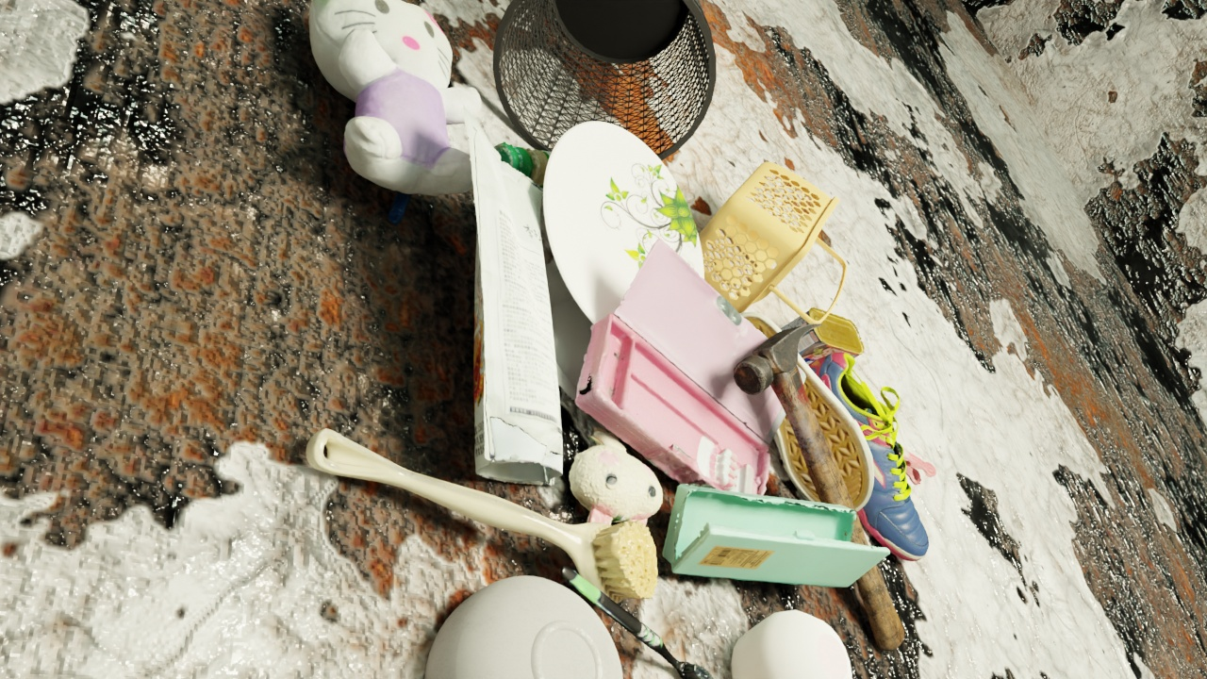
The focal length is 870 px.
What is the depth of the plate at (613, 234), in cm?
82.8
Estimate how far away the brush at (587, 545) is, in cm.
60.0
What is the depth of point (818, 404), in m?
0.868
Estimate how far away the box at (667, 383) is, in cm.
78.6
